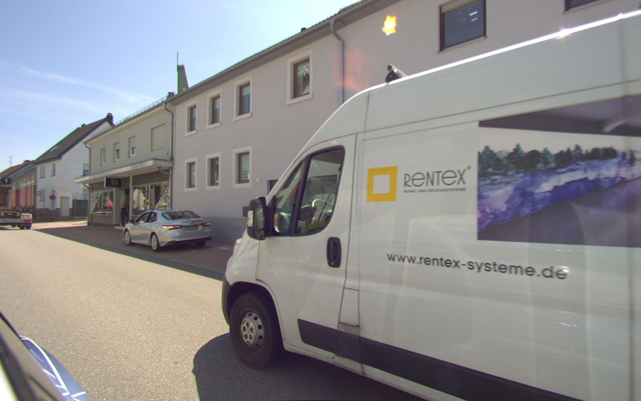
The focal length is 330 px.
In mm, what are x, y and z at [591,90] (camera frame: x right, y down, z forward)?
(1301, -498, 1568)

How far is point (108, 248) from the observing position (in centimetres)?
1324

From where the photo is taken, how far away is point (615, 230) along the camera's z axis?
146 cm

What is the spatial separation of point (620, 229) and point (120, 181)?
82.6ft

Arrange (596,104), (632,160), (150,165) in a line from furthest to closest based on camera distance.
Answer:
(150,165)
(596,104)
(632,160)

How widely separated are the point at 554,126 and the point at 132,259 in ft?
36.9

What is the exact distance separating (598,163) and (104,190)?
28.9 metres

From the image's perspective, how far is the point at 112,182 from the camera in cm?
2182

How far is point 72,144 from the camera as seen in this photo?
38.2 meters

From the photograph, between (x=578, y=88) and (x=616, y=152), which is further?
(x=578, y=88)

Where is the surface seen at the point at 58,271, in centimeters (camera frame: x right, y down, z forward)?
(-603, 165, 781)

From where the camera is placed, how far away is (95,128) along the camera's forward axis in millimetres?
39750

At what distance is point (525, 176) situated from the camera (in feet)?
5.58

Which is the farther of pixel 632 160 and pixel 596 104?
pixel 596 104

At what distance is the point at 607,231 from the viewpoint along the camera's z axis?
4.85ft

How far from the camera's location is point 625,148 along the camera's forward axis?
1.47 meters

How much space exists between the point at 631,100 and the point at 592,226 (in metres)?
0.56

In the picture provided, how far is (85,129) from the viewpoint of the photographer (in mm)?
43333

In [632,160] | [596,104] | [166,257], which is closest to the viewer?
[632,160]

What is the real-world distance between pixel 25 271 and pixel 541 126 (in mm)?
10121

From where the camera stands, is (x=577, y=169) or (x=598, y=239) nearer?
(x=598, y=239)

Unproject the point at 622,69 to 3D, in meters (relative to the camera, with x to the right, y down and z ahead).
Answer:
(1.40, -0.58, 1.51)

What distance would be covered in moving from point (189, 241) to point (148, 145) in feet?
35.4
